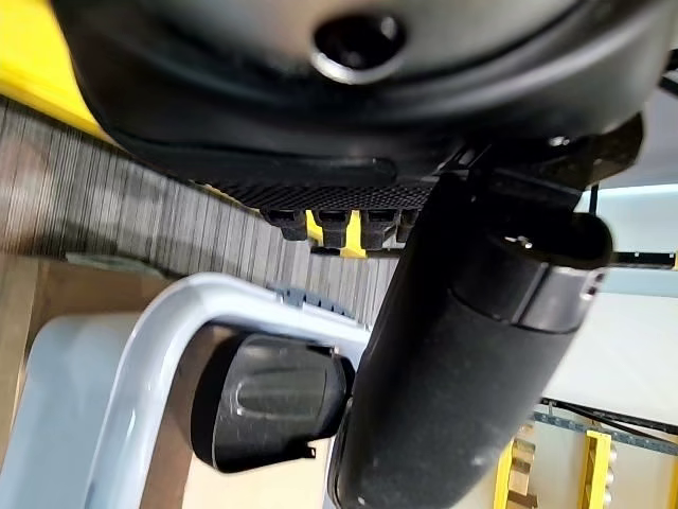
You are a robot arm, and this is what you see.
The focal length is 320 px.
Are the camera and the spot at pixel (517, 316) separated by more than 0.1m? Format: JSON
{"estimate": false}
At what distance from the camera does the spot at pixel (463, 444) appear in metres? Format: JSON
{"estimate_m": 0.077}
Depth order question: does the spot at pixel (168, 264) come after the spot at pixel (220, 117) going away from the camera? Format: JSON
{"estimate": true}
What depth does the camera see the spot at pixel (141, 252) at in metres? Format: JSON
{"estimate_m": 0.611}
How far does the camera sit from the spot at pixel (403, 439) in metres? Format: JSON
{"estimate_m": 0.081}
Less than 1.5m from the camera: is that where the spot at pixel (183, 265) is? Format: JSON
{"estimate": true}
